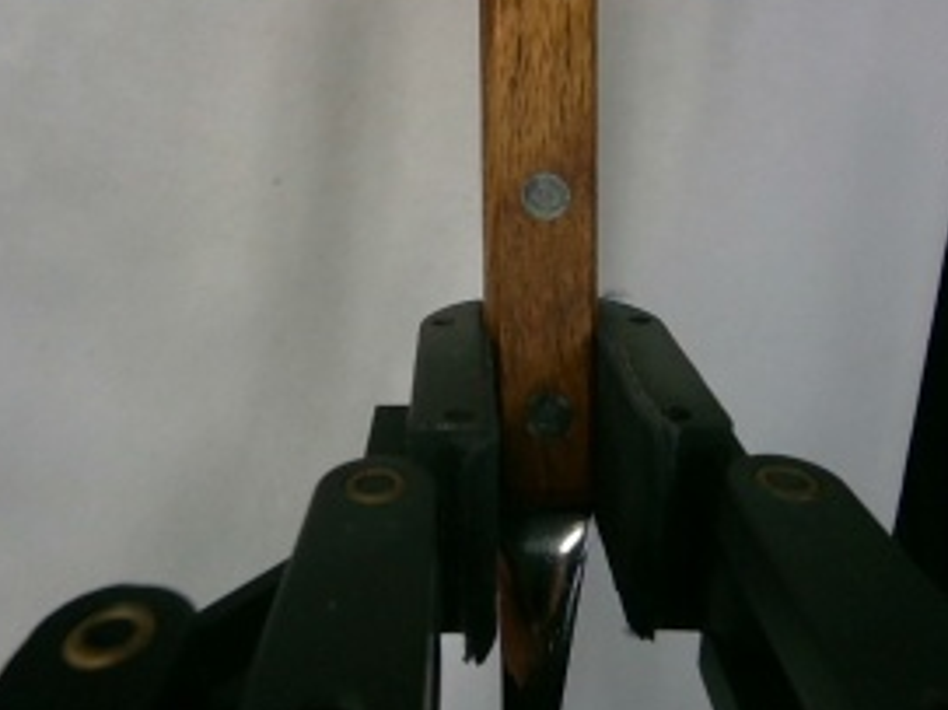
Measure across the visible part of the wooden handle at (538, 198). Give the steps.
Physical size ≈ 1.2 cm
Edges: (483, 200), (592, 198)
Size in the image = √((592 − 483)² + (200 − 198)²) = 109 px
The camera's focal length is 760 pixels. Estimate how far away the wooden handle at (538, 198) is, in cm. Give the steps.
Distance = focal length × physical size / size in the image = 760 × 1.2 / 109 = 8.4 cm
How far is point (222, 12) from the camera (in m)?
0.163
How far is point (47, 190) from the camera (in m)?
0.155
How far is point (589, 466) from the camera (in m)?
0.089
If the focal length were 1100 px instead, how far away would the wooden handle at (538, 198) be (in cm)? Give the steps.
Distance = focal length × physical size / size in the image = 1100 × 1.2 / 109 = 12.1 cm
